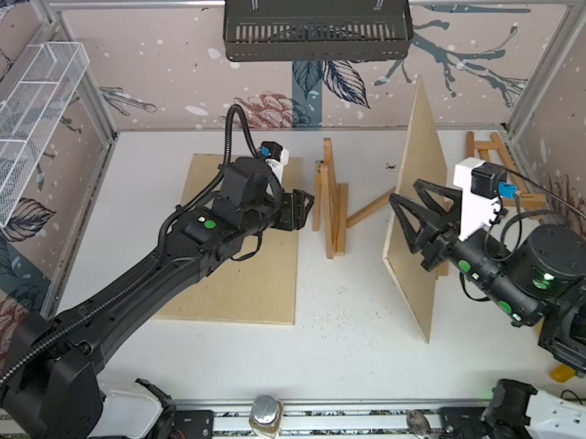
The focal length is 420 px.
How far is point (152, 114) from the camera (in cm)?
123.1
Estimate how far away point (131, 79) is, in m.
1.14
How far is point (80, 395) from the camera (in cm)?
41.0
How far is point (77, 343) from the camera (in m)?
0.42
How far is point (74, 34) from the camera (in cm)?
102.8
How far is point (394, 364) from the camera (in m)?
0.84
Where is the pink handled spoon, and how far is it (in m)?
(416, 420), 0.773 m
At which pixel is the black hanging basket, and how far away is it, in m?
(358, 29), 0.954 m
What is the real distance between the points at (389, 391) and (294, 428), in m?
0.19
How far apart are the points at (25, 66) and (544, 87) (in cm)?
123.9
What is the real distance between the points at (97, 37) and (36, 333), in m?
0.81
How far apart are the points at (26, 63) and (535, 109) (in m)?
1.26
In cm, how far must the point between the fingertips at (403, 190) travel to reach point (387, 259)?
11.7
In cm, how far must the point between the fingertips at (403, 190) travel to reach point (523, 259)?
18.3
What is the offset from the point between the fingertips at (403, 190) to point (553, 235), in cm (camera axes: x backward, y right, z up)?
15.9, 10.5, -3.6
